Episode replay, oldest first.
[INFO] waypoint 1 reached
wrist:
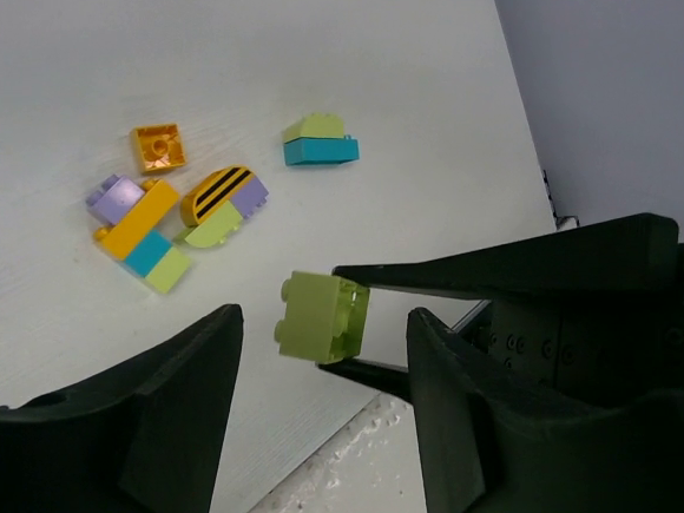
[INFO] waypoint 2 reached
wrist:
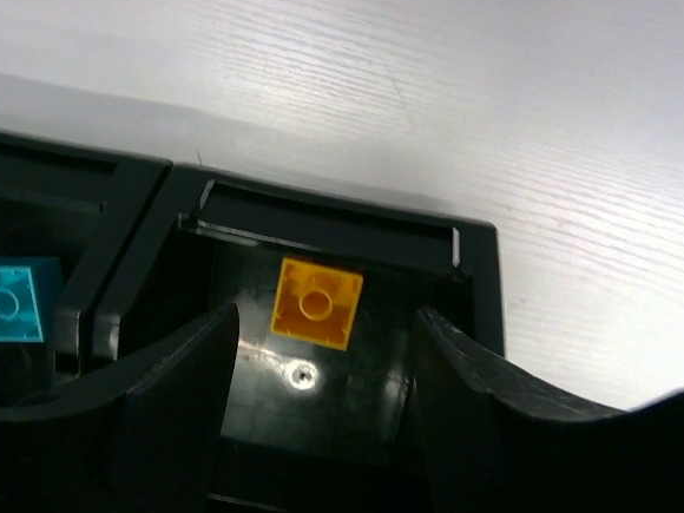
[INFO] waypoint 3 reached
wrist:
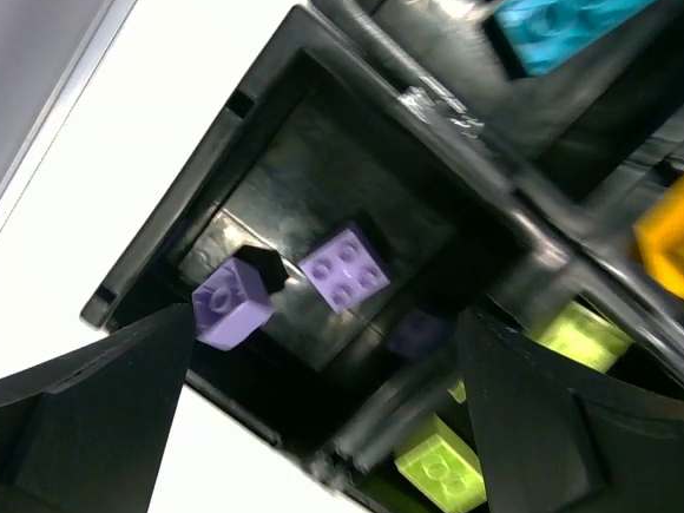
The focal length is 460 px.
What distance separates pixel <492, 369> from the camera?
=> 11.4 centimetres
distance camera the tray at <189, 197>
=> 15.7 centimetres
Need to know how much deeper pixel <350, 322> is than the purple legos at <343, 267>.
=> 3.7 centimetres
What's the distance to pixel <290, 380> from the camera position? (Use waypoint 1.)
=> 43.0 centimetres
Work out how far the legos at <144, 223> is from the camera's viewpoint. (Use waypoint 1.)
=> 32.3 centimetres
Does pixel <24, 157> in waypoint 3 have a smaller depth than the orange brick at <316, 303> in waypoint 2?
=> no
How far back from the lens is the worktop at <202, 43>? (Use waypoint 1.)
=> 37.8 centimetres
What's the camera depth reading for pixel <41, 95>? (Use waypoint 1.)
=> 31.1 centimetres
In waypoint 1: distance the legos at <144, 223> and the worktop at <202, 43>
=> 16.3 centimetres
